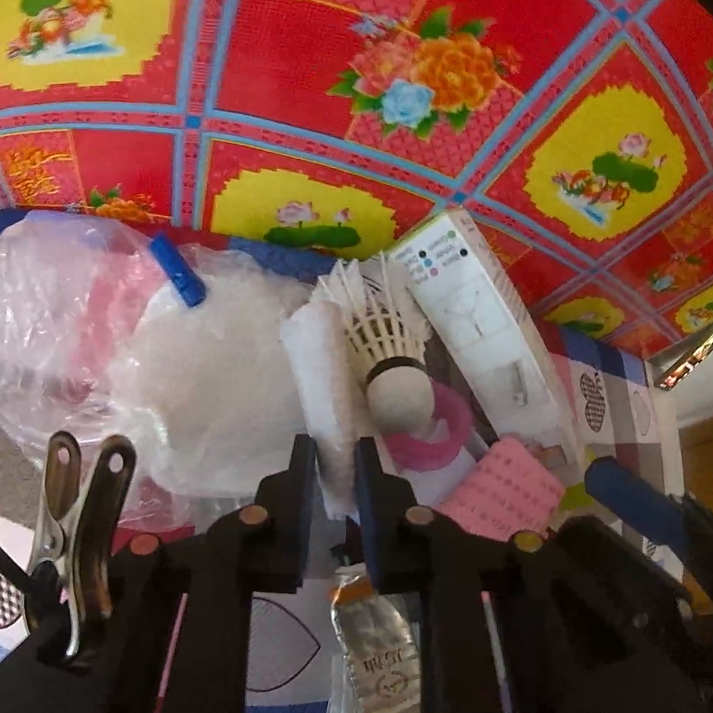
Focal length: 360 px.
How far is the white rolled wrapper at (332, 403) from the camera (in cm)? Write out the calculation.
Actual size ≈ 2.2 cm
Opposite edges: (303, 411), (363, 396)
Apparent size = √((363 - 303)² + (411 - 396)²) = 62 px
Depth = focal length × actual size / apparent size = 360 × 2.2 / 62 = 12.8 cm
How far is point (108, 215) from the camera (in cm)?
18.4
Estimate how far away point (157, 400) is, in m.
0.131
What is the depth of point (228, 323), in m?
0.165
